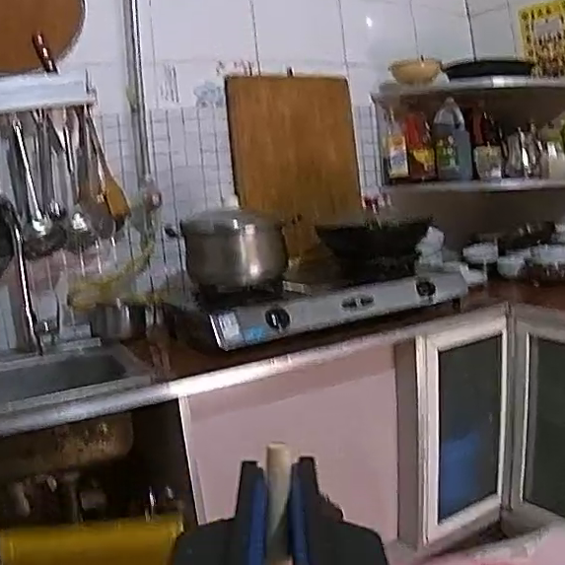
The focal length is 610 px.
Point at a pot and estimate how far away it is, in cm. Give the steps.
Location: (235, 246)
Edges: (185, 259), (283, 236)
Apparent size = √((283 − 185)² + (259 − 236)²) = 101 px
True size ≈ 23.1 cm
Distance = focal length × true size / apparent size = 610 × 23.1 / 101 = 139.5 cm
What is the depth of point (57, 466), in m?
1.11
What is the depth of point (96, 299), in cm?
153.9
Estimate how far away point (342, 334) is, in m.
1.33
